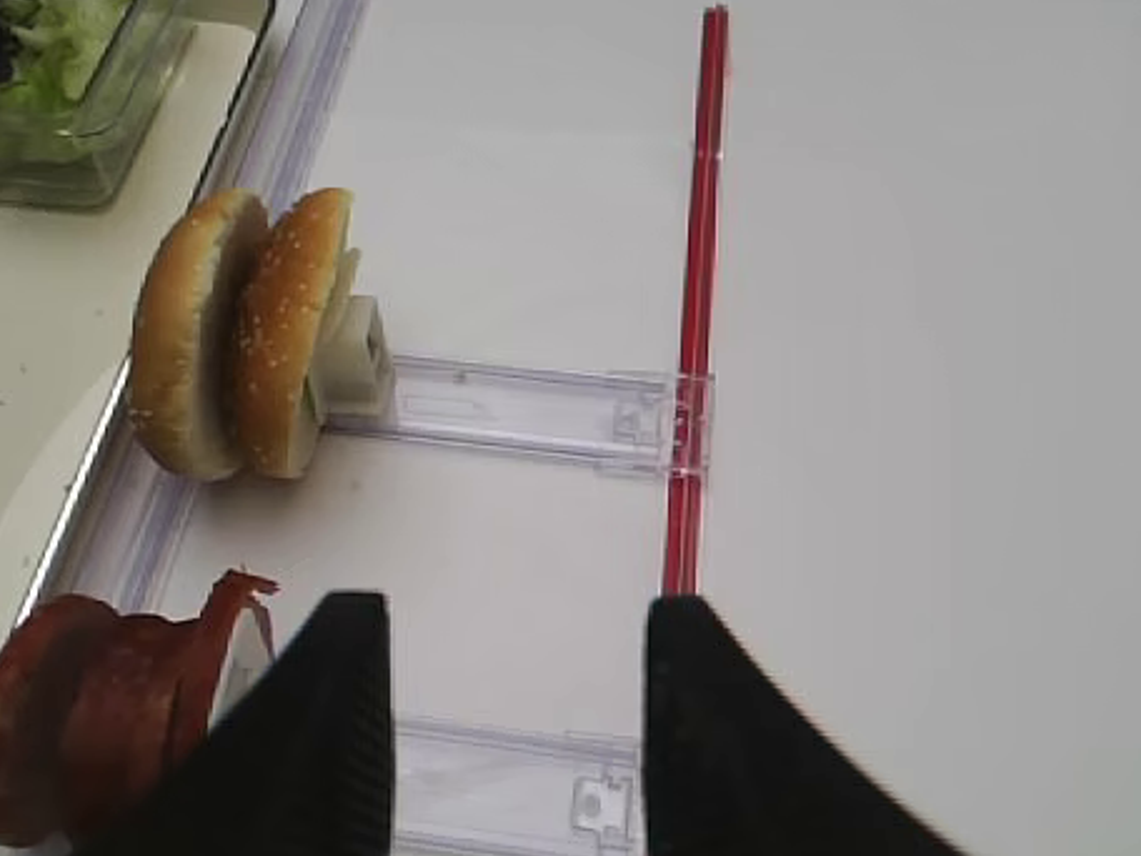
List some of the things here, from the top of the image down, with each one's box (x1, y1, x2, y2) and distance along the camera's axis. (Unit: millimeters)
sesame burger bun: [235, 188, 355, 478]; 346 mm
sesame burger bun: [130, 190, 268, 481]; 328 mm

